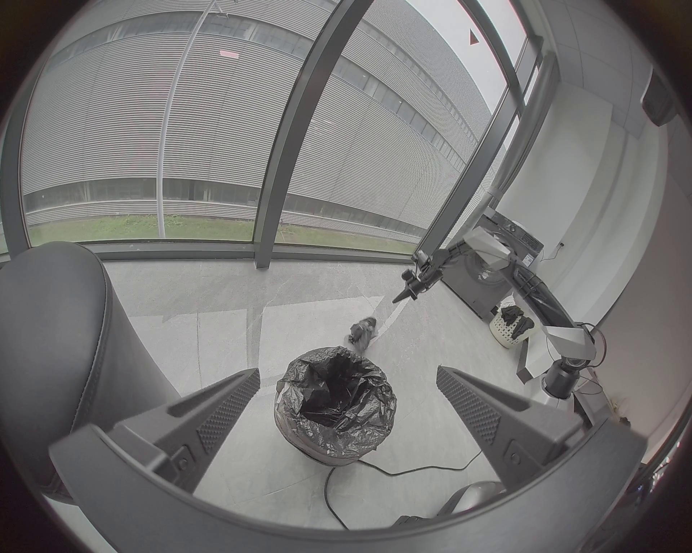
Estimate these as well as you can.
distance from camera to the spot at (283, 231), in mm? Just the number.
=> 968
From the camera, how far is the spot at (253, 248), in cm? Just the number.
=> 89
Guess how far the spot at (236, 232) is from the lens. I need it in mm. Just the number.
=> 839
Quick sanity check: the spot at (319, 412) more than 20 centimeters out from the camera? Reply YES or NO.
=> YES
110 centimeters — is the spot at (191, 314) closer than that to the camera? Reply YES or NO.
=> YES
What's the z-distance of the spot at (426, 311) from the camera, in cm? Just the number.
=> 115
